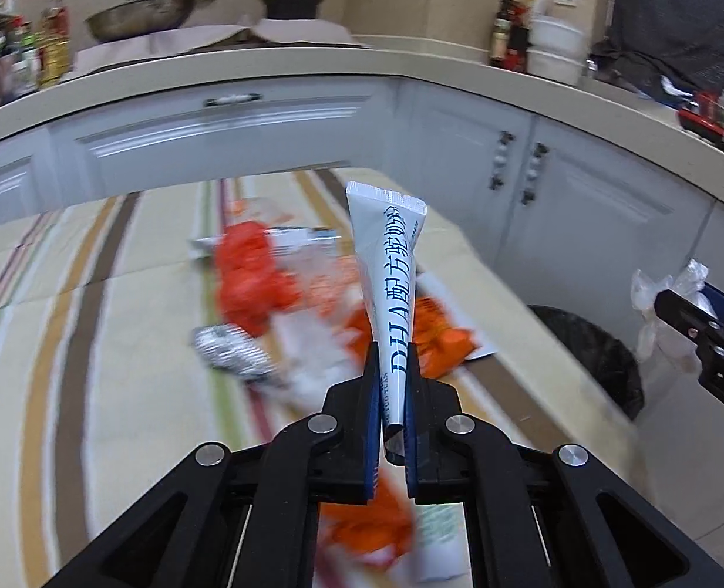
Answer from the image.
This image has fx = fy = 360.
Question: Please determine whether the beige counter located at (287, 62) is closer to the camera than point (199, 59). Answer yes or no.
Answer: No.

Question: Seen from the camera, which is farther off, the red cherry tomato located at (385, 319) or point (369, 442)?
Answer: I can't tell, because I don't see any red cherry tomato.

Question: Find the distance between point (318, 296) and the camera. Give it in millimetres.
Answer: Approximately 258 mm.

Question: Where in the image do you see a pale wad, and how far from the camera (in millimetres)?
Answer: (645, 291), 180 mm

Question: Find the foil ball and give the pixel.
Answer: (231, 353)

